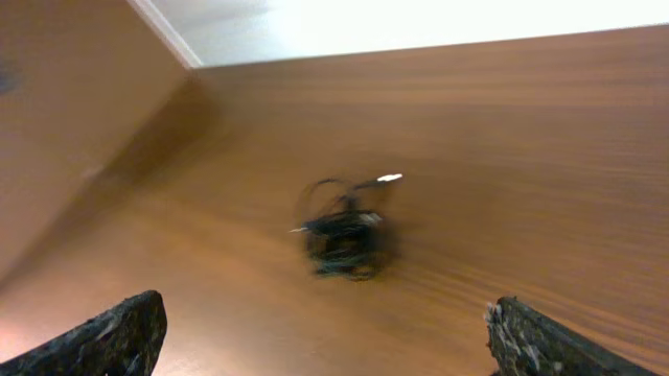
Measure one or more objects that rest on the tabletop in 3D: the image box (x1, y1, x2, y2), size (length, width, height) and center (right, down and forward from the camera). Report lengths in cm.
black coiled cable: [297, 178, 388, 281], [14.0, 11.2, 2.3], [0.4, 4.6, 43.2] cm

